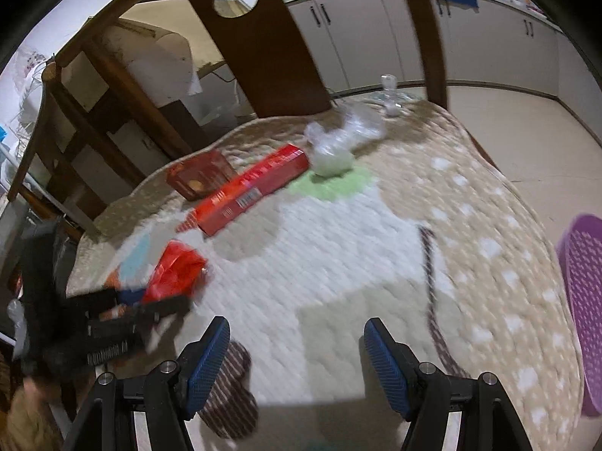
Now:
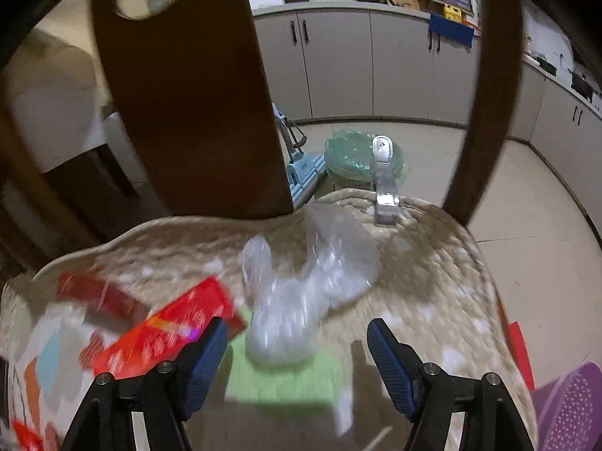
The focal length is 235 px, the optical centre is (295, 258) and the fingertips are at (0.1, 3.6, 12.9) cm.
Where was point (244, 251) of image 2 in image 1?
[306, 130]
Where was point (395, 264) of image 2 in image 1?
[398, 129]
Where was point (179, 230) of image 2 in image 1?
[264, 126]
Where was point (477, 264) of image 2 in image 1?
[452, 122]
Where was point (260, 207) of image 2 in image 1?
[312, 108]
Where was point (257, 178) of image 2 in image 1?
[309, 91]
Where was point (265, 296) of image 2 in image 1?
[321, 143]
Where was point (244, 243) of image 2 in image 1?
[305, 127]
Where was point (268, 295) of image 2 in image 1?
[322, 142]
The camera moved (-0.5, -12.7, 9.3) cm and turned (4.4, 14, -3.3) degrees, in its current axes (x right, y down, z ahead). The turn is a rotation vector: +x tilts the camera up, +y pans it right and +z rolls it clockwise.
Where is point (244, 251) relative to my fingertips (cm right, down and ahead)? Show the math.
In image 1: (306, 130)
Lens distortion: too large to triangulate
Depth by eye ≈ 16.0 cm
Right of the camera = (x − centre x) × depth ÷ focal length = (244 − 295) × 16.0 ÷ 235 = -3.5 cm
Down from the camera = (y − centre y) × depth ÷ focal length = (251 − 258) × 16.0 ÷ 235 = -0.5 cm
From the fingertips = (right, down, depth) − fingertips = (-3.5, -0.5, 16.0) − (0.1, 3.6, 12.9) = (-3.6, -4.1, 3.1) cm
Would the fingertips close on that exact spot? no
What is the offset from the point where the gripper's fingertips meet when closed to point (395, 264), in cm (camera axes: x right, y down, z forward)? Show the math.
In image 1: (398, 129)
Lens distortion: too large to triangulate
Depth by eye ≈ 16.0 cm
Right of the camera ≈ 7.3 cm
Down from the camera ≈ 0.4 cm
From the fingertips = (right, down, depth) − fingertips = (7.3, 0.4, 16.0) − (0.1, 3.6, 12.9) = (7.2, -3.2, 3.1) cm
Would the fingertips close on that exact spot? no
